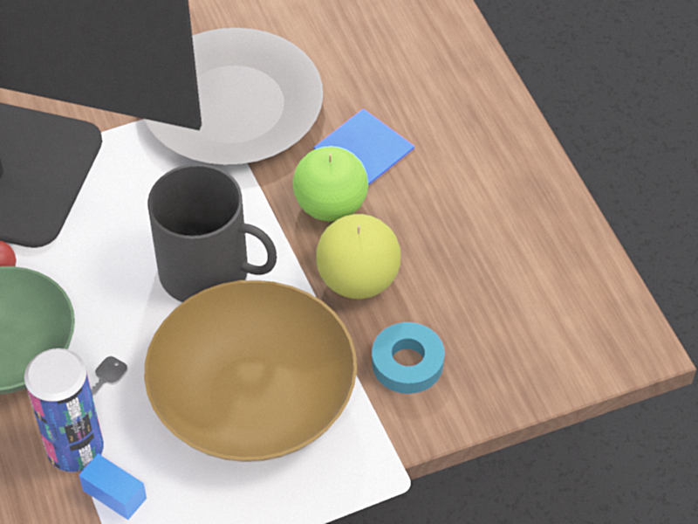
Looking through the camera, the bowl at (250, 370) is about 1.5 m away.
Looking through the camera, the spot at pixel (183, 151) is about 1.7 m away.
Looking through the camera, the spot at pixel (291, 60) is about 1.8 m away.
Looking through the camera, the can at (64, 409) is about 1.4 m away.
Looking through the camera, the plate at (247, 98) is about 1.8 m away.
